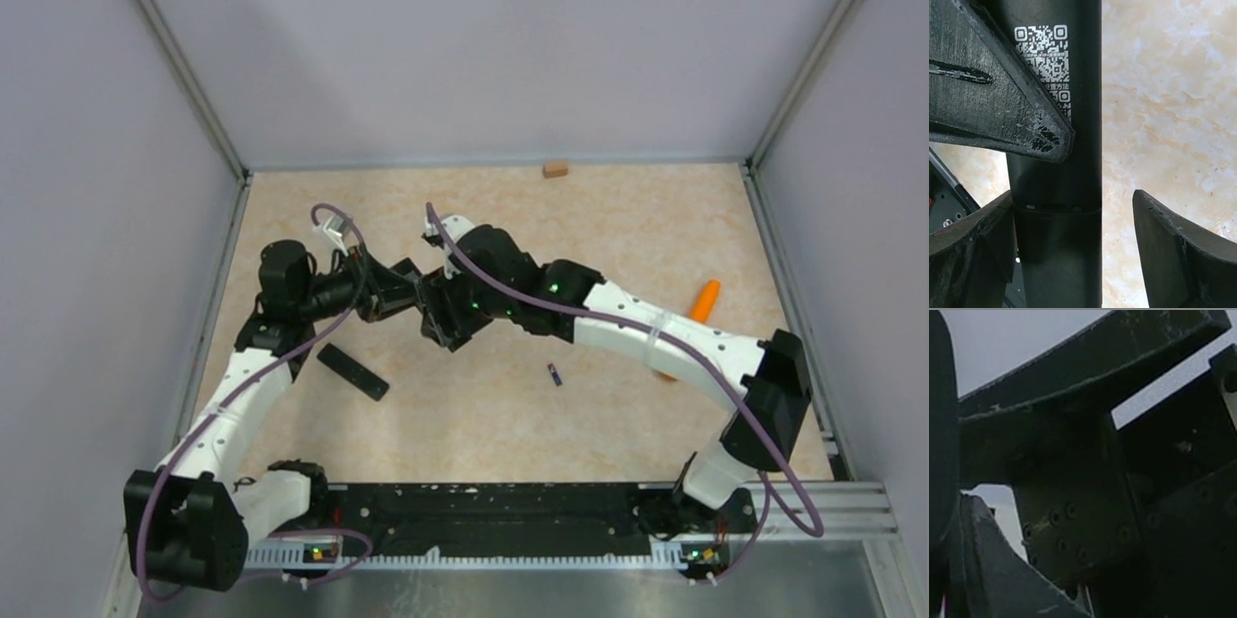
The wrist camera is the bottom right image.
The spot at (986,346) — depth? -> around 862 millimetres
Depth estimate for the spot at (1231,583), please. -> around 177 millimetres
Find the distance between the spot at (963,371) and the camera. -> around 882 millimetres
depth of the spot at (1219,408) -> around 200 millimetres
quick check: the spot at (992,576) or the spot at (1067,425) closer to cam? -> the spot at (992,576)
